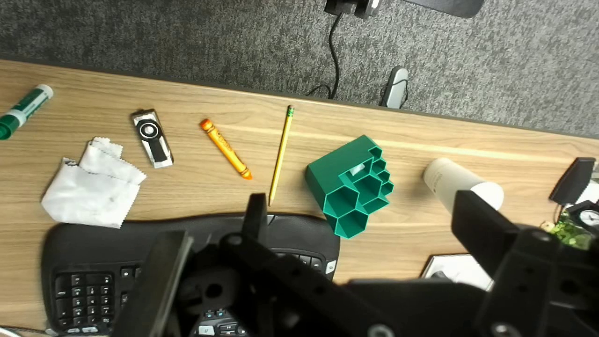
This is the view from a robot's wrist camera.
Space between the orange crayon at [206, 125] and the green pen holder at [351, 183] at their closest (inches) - 3.3 in
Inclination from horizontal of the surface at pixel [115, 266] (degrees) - 17°
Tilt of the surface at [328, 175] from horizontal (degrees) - 88°
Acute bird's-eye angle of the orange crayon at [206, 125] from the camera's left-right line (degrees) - 61°
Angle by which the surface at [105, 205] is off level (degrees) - 11°
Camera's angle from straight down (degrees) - 33°
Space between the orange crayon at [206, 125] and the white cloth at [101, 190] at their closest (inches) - 4.2 in
